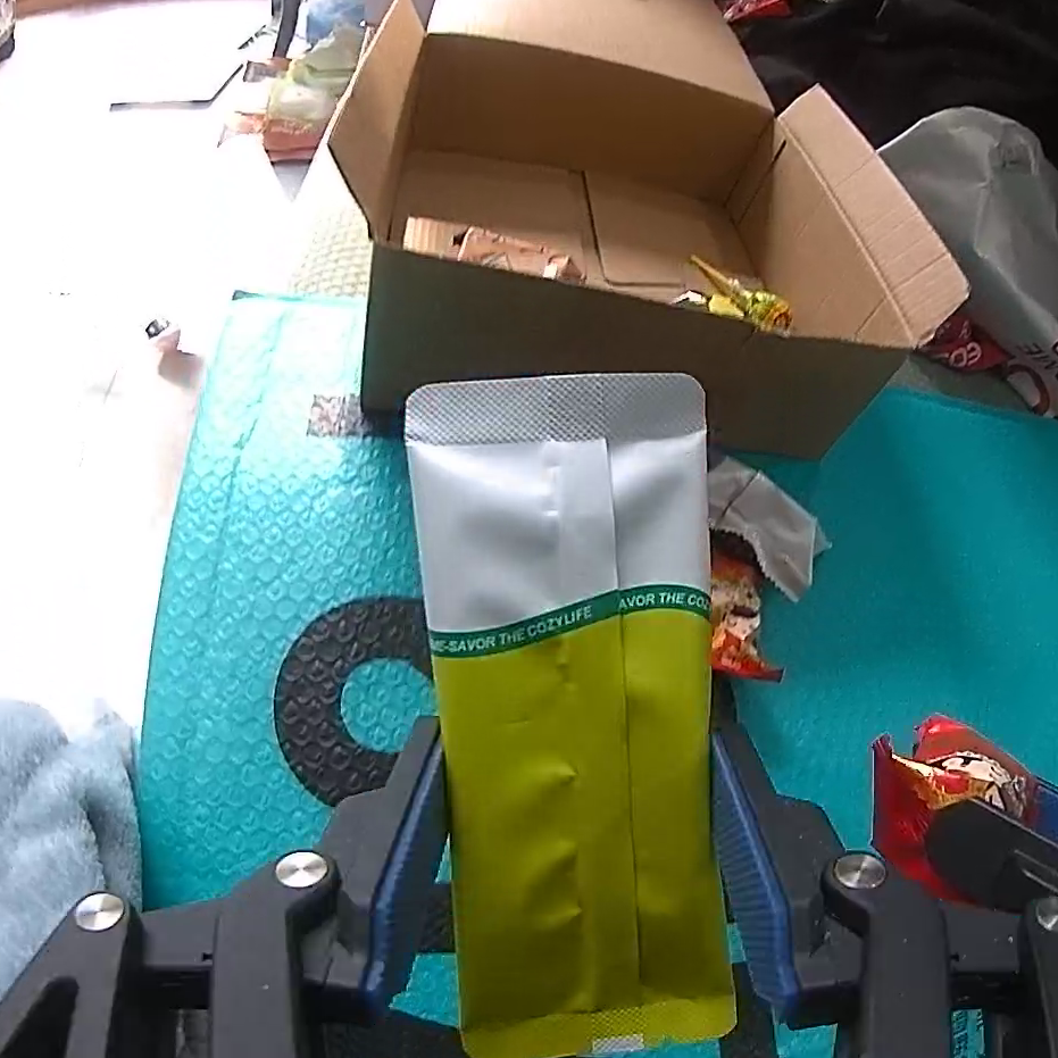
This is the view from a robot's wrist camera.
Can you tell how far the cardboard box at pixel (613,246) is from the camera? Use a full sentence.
The cardboard box at pixel (613,246) is at a depth of 38.1 cm.
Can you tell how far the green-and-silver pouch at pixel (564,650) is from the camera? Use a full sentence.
The green-and-silver pouch at pixel (564,650) is at a depth of 10.9 cm.
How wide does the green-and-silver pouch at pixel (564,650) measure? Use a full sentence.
The real-world width of the green-and-silver pouch at pixel (564,650) is close to 4.4 cm.
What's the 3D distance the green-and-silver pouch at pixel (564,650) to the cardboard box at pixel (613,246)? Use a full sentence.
The distance from the green-and-silver pouch at pixel (564,650) to the cardboard box at pixel (613,246) is 33.7 cm.
